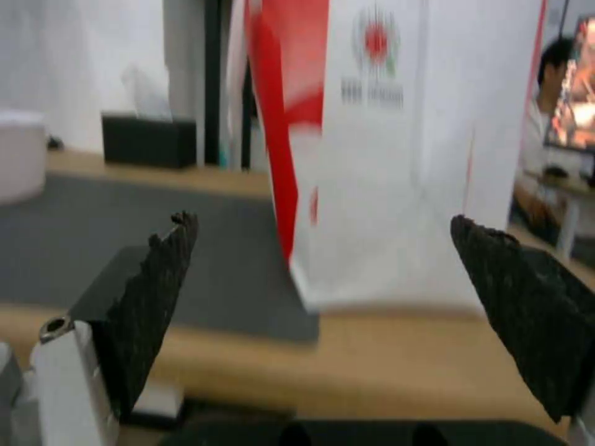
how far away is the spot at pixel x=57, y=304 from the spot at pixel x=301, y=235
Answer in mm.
226
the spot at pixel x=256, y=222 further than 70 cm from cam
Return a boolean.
false
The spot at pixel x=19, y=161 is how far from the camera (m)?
0.47
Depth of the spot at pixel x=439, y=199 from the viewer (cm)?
27
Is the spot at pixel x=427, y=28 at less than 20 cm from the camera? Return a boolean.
false
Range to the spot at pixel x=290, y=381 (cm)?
21
